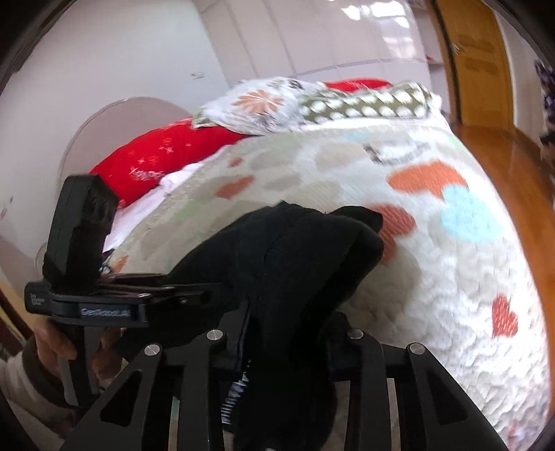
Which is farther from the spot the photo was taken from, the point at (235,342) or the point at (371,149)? the point at (371,149)
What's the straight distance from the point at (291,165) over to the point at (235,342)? 14.9 inches
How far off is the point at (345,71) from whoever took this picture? 56.3 inches
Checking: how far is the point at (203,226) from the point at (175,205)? 8.2 inches
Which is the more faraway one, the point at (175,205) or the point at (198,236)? the point at (175,205)
